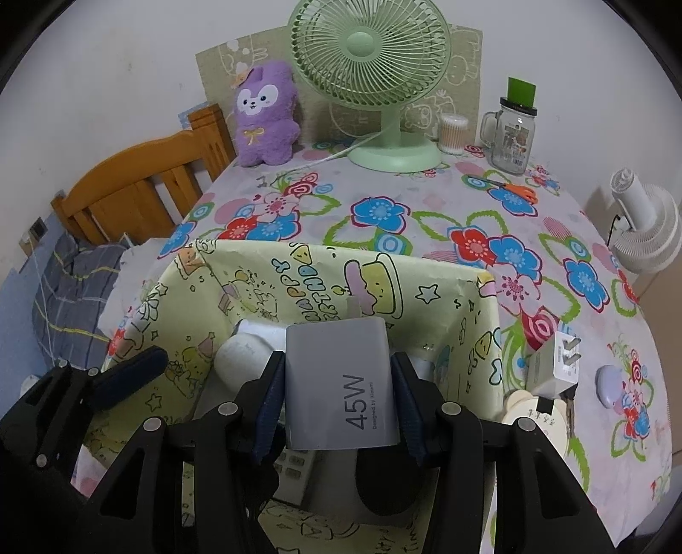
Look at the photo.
At what distance from the camera does the case near x=238, y=362 appear?
A: 25.2 cm
B: 17.9 cm

B: 17.9 cm

Would you say the remote near x=293, y=469 lies more than 6 cm from where the camera is?
A: Yes
B: No

A: Yes

I'm wondering how far the white plug adapter near x=553, y=366 is from the open box near x=447, y=281.
A: 6.5 cm
B: 11.1 cm

B: 11.1 cm

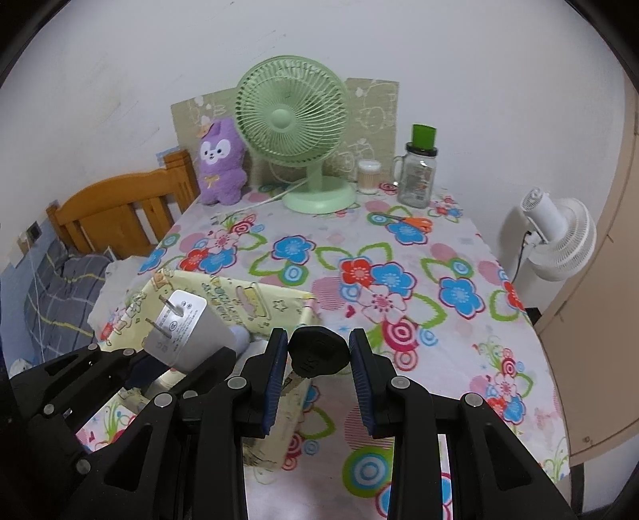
At what distance from the camera does the wooden bed headboard near x=120, y=212 appear?
A: 226.5 cm
B: 66.1 cm
C: 99.6 cm
D: 150.2 cm

B: 66.1 cm

Would you say the flowered tablecloth near x=399, y=280 lies more than 20 cm from where the camera is?
A: No
B: Yes

B: Yes

I'm wondering how far the wooden bed headboard near x=120, y=212 is from the purple plush toy near x=220, y=164.
A: 80.3 cm
B: 50.7 cm

B: 50.7 cm

